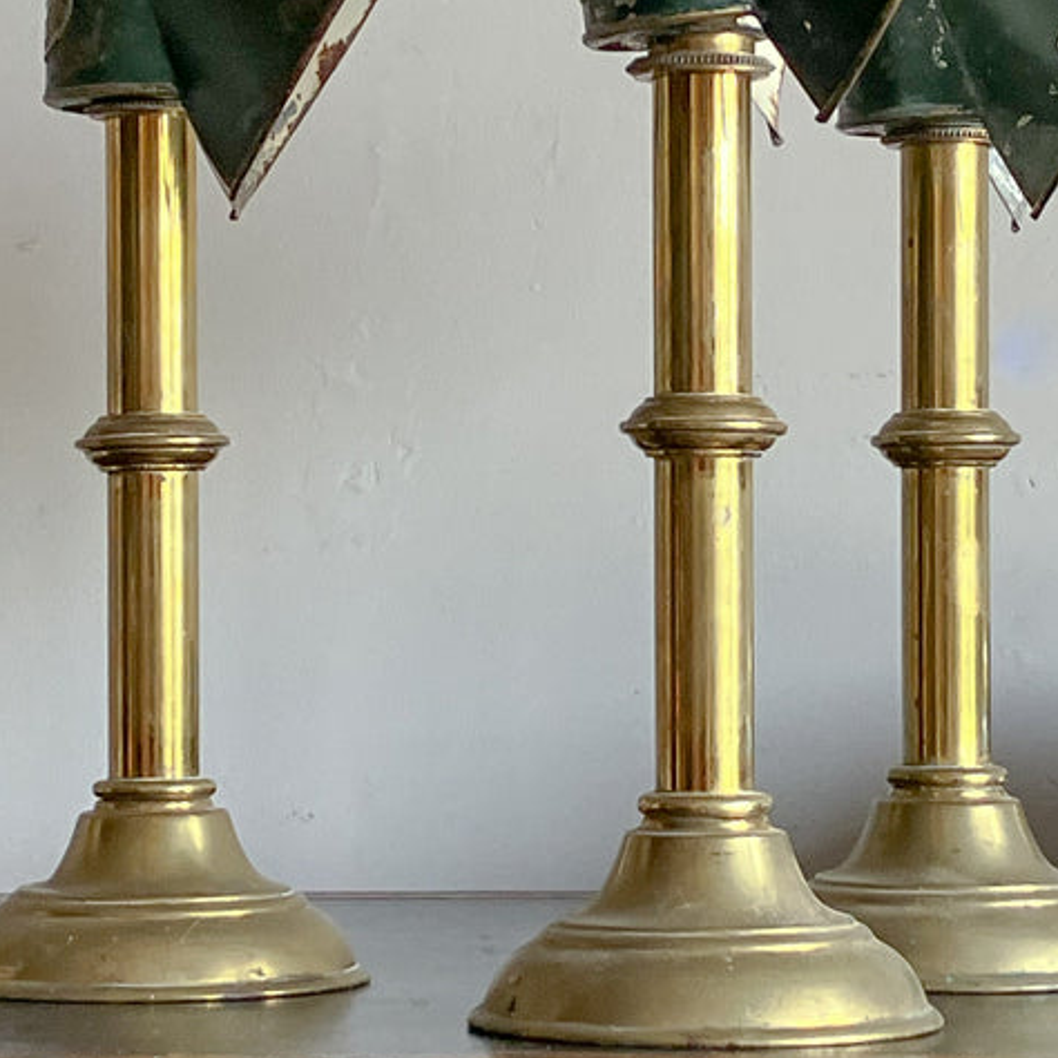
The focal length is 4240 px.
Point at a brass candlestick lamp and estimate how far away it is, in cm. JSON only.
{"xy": [688, 5], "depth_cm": 117.1}
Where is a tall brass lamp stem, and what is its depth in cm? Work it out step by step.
Location: (708, 811)
Edge pixels: (699, 39), (699, 1043)
Size in pixels = 1043 − 39 = 1004 px
Physical size ≈ 28.0 cm
Depth = focal length × physical size ÷ size in pixels = 4240 × 28.0 ÷ 1004 = 118.2 cm
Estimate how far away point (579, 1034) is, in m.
1.144
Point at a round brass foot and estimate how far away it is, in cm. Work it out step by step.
Location: (704, 947)
Edge pixels: (523, 947), (909, 969)
Size in pixels = √((909 − 523)² + (969 − 947)²) = 387 px
Physical size ≈ 10.5 cm
Depth = focal length × physical size ÷ size in pixels = 4240 × 10.5 ÷ 387 = 115.0 cm
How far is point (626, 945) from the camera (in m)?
1.156
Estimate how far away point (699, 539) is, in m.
1.186
